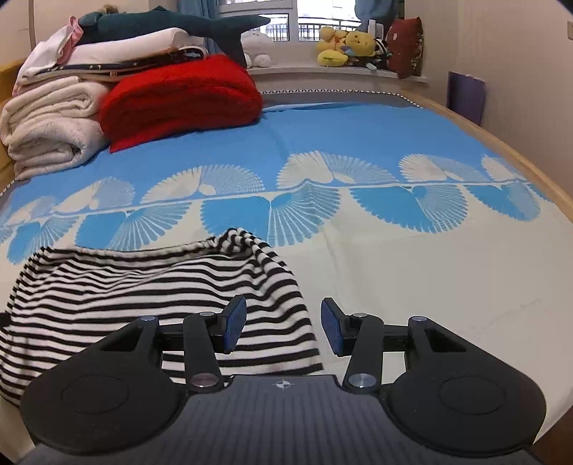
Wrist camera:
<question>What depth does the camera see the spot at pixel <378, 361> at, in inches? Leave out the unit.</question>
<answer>2.5</answer>
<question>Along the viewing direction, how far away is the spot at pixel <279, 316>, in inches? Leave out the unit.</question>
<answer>10.3</answer>
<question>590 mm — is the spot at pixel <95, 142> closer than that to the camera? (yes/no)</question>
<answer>no</answer>
